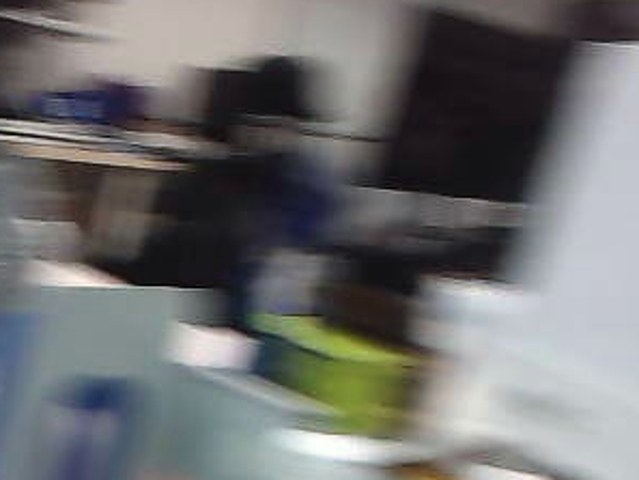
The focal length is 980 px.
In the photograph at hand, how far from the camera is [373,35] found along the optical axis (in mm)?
5065

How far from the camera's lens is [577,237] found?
0.788 m

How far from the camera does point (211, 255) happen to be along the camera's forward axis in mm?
2133

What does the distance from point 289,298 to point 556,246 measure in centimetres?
22.4

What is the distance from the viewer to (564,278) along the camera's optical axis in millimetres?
793

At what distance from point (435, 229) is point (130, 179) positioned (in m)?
1.504

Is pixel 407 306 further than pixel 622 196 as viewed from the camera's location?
Yes

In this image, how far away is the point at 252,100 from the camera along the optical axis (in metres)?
2.465

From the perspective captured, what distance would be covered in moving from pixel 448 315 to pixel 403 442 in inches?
5.47

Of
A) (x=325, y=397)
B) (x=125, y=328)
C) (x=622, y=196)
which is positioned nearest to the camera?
(x=125, y=328)

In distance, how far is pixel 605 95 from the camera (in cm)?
78.3

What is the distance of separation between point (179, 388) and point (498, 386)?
0.278m

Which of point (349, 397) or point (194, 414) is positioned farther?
point (349, 397)

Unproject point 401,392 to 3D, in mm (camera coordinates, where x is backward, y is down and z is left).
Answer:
(-948, 148, -79)

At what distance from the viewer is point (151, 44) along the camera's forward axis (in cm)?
440.3

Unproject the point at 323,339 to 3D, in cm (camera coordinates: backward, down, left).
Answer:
(-91.9, 9.3, -0.4)

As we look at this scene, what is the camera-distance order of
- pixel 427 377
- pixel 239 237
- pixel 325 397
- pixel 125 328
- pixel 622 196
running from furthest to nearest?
pixel 239 237
pixel 427 377
pixel 325 397
pixel 622 196
pixel 125 328

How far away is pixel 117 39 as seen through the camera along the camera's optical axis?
4297 millimetres

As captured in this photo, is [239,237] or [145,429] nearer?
[145,429]

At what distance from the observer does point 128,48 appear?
4.341 meters

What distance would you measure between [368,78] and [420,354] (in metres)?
4.259

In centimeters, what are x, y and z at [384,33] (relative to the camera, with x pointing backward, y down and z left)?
(-509.7, -102.3, -31.3)

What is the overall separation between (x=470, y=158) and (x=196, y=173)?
260.8 centimetres
